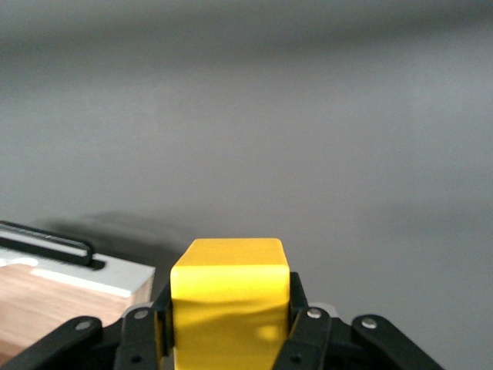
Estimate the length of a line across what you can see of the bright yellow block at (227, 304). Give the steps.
True span ≈ 4.8 cm
Edge pixels: (172, 304), (287, 304)
Span in pixels = 287 − 172 = 115 px
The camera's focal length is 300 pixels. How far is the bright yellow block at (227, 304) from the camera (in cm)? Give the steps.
Distance = focal length × true span / span in pixels = 300 × 4.8 / 115 = 12.5 cm
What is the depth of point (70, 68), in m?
0.519
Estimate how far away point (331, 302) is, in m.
0.560
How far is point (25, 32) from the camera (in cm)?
51.4
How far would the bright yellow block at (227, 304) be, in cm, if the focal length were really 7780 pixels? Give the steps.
Distance = focal length × true span / span in pixels = 7780 × 4.8 / 115 = 324.7 cm
